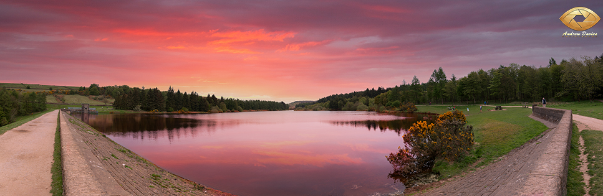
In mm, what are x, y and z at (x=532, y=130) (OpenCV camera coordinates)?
(13484, 1931, 14265)

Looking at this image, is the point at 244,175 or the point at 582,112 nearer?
the point at 244,175

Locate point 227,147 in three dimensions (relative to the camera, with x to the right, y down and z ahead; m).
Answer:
(-6.57, 4.39, 21.12)

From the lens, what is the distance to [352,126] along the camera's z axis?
39225 mm

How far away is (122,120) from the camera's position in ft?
170

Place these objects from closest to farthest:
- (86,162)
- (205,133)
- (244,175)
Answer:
1. (86,162)
2. (244,175)
3. (205,133)

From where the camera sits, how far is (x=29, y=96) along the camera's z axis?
7321 cm

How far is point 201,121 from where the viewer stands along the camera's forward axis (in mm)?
52236

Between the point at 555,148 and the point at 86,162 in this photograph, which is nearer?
the point at 555,148

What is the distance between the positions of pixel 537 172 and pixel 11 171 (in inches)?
631

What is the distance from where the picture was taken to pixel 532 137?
499 inches

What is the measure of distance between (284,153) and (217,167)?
5637 mm

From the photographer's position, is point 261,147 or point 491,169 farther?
point 261,147

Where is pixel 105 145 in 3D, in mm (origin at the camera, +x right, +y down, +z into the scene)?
(-13923, 3350, 16847)

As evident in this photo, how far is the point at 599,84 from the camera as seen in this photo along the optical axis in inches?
1602

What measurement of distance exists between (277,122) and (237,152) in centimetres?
3457

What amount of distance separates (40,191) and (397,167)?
15327 millimetres

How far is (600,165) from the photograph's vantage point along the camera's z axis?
7.26 m

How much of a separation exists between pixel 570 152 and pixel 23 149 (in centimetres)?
2334

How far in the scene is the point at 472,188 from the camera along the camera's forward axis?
7.89 meters

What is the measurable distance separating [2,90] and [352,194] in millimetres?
99042

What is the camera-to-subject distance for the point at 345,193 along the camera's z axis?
34.9ft

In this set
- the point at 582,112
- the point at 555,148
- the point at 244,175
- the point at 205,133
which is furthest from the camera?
the point at 205,133
